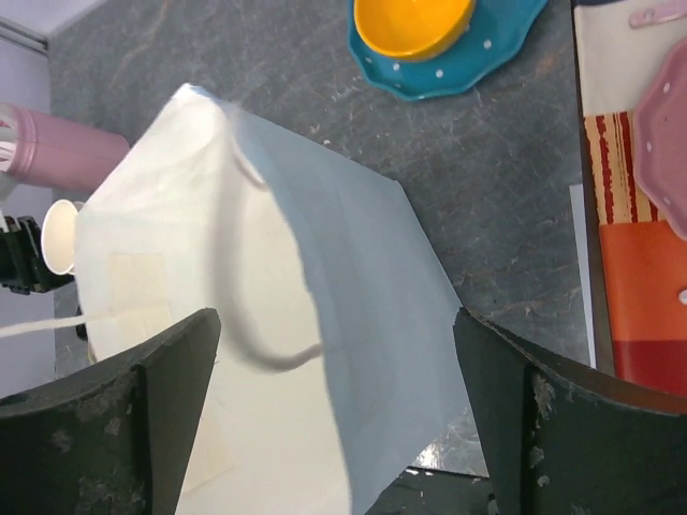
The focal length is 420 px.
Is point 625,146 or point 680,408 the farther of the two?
point 625,146

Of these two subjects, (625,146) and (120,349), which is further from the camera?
(625,146)

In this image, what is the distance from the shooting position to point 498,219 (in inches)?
15.21

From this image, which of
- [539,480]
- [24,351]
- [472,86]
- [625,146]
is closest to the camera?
[539,480]

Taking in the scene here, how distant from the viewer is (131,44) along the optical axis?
672 millimetres

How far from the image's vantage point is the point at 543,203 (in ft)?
1.207

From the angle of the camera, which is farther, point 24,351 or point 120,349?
point 24,351

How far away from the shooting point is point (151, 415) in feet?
0.316

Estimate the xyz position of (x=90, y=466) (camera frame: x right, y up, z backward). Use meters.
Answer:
(-0.044, -0.037, -0.073)

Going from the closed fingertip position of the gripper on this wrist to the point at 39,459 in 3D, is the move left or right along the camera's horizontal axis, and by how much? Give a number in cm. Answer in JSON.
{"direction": "left", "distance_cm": 4.2}

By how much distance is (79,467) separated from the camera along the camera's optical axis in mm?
70

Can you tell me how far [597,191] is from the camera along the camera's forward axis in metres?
0.339

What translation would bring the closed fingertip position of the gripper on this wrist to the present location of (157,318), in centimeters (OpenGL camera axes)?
(-10.2, -1.3, -8.7)

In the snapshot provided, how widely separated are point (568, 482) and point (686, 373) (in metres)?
0.322

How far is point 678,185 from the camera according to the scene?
310mm

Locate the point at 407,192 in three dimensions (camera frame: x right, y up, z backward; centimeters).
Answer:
(6.8, 6.8, -43.2)

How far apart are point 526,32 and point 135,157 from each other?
33.3cm

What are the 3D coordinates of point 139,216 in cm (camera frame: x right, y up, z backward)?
(-11.1, 2.3, -22.9)

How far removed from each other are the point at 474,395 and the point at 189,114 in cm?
17.6

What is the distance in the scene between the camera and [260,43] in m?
0.536

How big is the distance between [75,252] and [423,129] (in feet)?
1.070

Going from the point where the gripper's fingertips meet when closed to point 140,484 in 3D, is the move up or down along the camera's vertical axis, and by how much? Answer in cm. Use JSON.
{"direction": "down", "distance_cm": 2.9}

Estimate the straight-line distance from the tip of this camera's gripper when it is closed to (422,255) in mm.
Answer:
229

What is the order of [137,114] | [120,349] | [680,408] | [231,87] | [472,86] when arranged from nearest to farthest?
[680,408] < [120,349] < [472,86] < [231,87] < [137,114]

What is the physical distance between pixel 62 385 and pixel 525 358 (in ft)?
0.323

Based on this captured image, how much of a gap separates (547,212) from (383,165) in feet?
0.552

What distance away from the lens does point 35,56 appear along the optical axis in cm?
85.0
